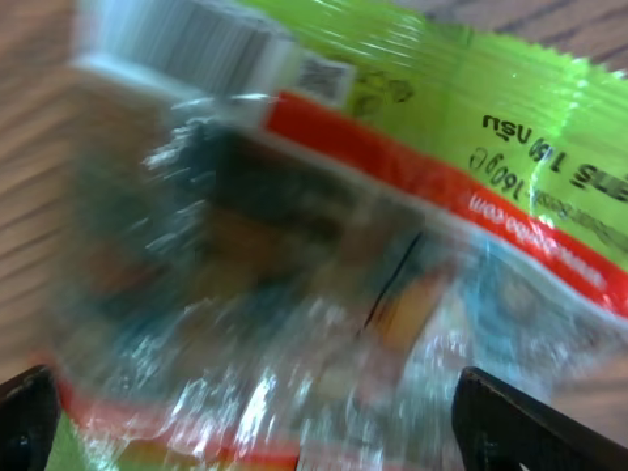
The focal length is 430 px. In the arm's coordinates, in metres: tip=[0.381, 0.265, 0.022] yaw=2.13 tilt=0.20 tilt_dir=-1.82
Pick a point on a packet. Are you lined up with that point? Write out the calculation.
Packet: pixel (376, 217)
Spot straight below the gripper: (265, 335)
Error right in the image ≈ 0.027 m
Error up in the image ≈ 0.035 m
Image right, in the arm's axes = (cos(yaw), sin(yaw)) = (cos(2.13), sin(2.13)) = (-0.531, 0.848)
Image up, in the arm's axes = (-sin(yaw), cos(yaw)) = (-0.848, -0.531)
Move = error right * image right + error up * image up = 0.027 * (-0.531, 0.848) + 0.035 * (-0.848, -0.531) = (-0.044, 0.004) m
Goal = tip + move = (0.381, 0.265) + (-0.044, 0.004) = (0.337, 0.269) m
Length of the move = sqrt((-0.044)^2 + 0.004^2) = 0.044 m
Lined up (within 0.02 m)? 0.044 >= 0.02, so no
